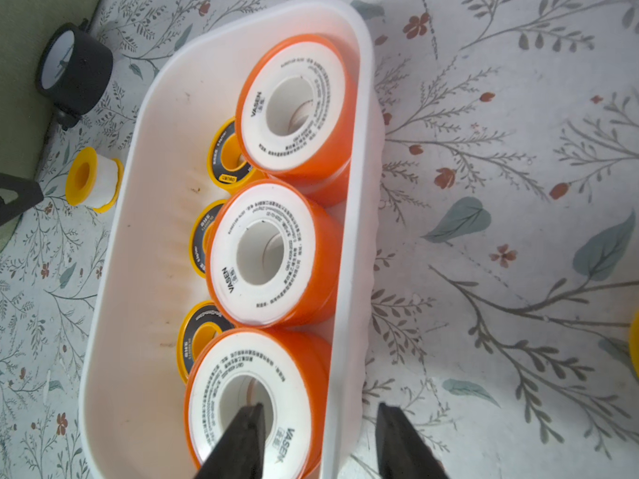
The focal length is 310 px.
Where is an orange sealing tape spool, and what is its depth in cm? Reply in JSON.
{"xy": [292, 231], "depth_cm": 15.5}
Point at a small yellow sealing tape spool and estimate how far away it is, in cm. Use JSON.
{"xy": [230, 170], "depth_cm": 22.9}
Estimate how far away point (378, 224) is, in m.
0.189
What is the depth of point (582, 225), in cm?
14.5
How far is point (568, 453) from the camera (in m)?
0.132
